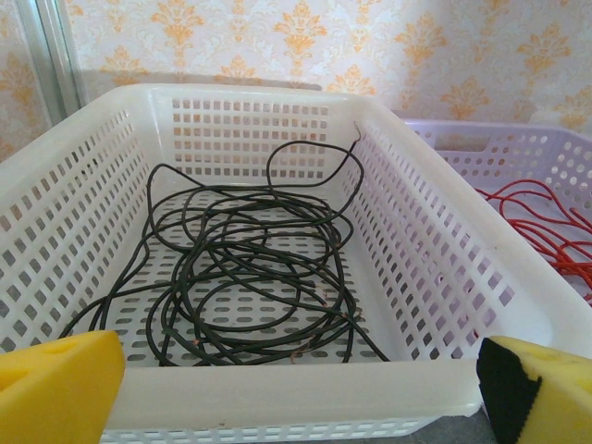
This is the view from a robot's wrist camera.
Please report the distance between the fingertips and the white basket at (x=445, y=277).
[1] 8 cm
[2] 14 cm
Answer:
[2]
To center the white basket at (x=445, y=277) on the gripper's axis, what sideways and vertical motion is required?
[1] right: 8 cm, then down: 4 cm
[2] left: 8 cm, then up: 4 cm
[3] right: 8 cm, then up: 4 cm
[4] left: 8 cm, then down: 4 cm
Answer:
[1]
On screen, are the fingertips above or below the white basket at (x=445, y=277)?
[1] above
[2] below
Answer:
[2]
